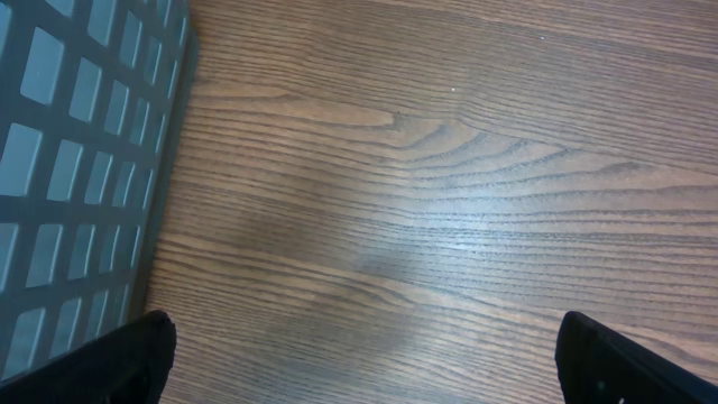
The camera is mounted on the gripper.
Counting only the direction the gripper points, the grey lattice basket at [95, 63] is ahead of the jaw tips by 10.2 centimeters.
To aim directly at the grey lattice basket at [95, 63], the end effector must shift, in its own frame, up.
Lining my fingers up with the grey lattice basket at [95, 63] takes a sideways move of 11.9 centimeters to the left.
